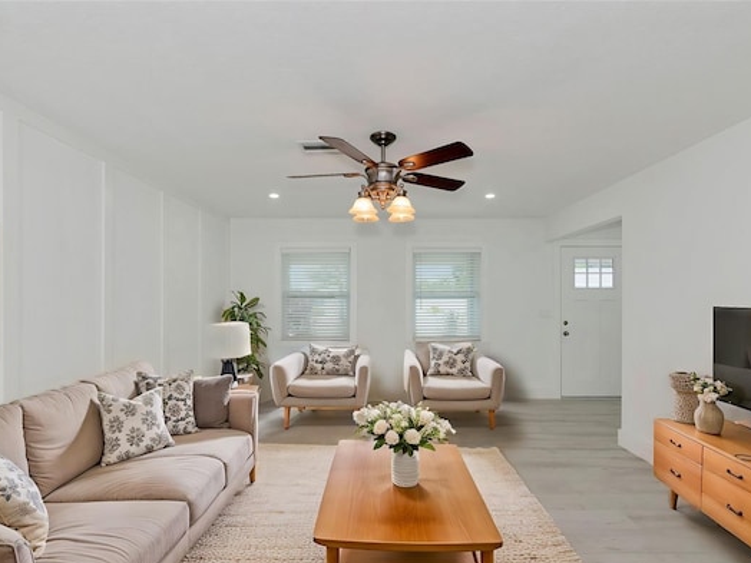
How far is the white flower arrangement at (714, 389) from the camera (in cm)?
266.6
